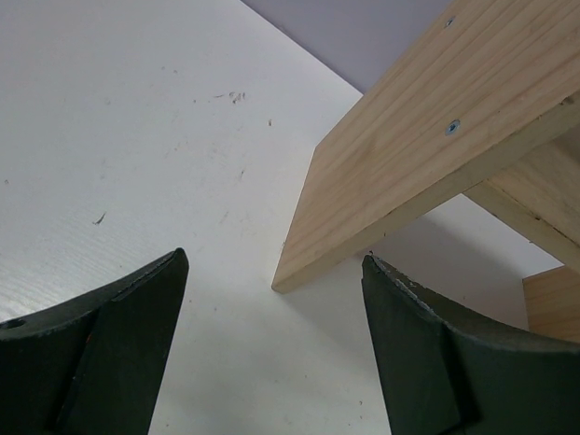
In the real scene, the surface at (75, 220) and the surface at (93, 48) are separated by 7.4 in, point to point.
In this image, the depth of the surface at (244, 217) is roughly 14.1 in.
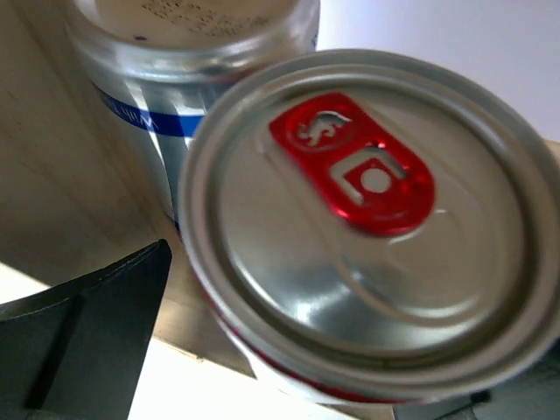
In the real scene, the surface at (142, 325) and the surface at (150, 255) are separated by 1.0 in, point to point.
In this image, the depth of the surface at (386, 30) is roughly 11.4 in.
